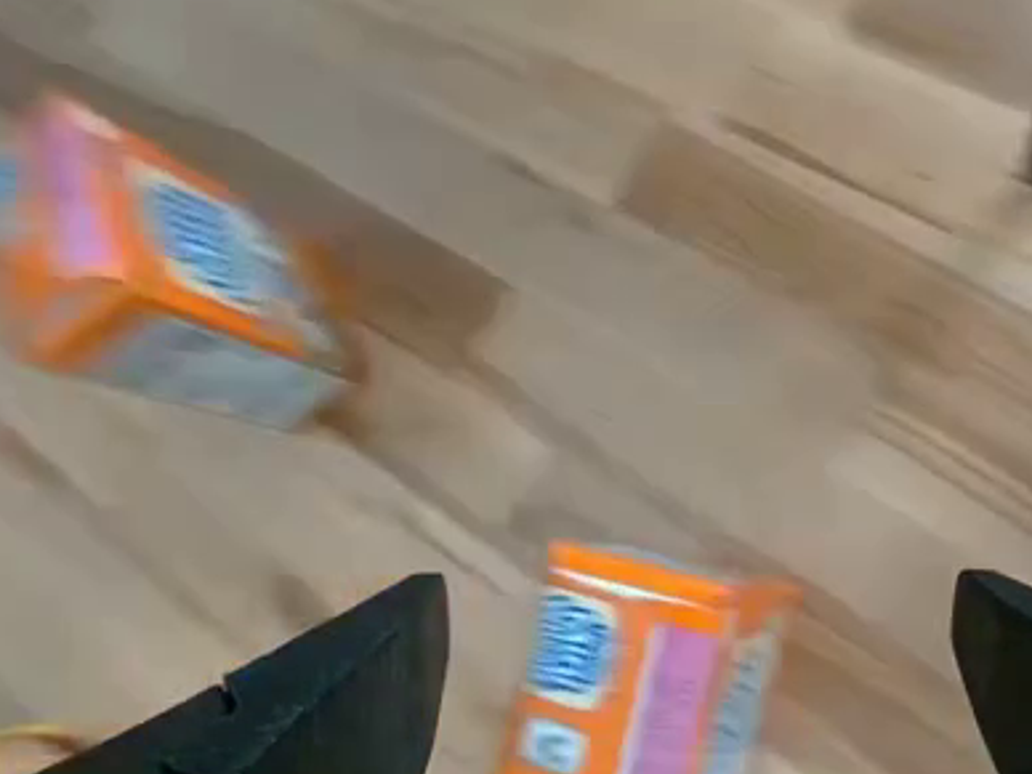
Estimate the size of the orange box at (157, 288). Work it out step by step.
Real size ≈ 12.5 cm
Edge pixels: (13, 208), (346, 393)
Size in the image = √((346 - 13)² + (393 - 208)²) = 381 px
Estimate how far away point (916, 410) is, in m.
0.281
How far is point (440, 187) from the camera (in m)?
0.348
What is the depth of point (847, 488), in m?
0.285
